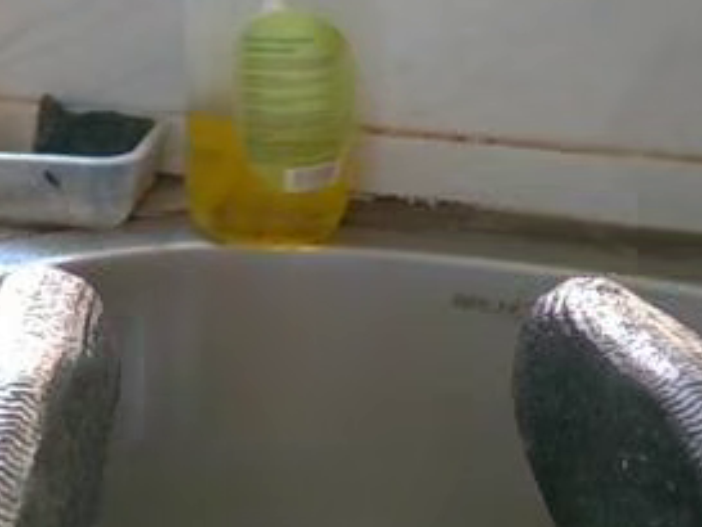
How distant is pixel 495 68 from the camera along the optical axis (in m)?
0.463

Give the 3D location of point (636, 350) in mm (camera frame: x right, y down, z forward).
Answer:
(22, 7, 86)

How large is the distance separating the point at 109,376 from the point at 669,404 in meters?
0.049

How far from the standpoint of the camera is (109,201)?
0.430 m

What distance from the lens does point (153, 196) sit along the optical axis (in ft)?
1.535

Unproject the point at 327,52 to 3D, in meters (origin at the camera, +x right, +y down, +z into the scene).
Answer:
(-0.010, -0.083, 0.407)

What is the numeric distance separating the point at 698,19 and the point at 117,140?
9.97 inches

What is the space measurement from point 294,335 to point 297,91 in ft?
0.341

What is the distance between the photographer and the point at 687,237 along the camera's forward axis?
1.526 ft

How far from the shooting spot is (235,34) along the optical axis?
0.408 meters

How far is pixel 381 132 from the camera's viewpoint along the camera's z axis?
0.480m

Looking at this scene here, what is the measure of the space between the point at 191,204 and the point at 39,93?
0.375 feet

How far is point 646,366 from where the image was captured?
0.275 ft

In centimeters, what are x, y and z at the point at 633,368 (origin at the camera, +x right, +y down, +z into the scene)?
(2.2, 0.8, 8.4)

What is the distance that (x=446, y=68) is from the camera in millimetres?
466

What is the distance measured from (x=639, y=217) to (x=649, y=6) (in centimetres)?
9.1

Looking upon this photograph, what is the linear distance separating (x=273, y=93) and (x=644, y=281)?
0.164 metres

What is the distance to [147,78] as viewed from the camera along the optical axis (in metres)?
0.488
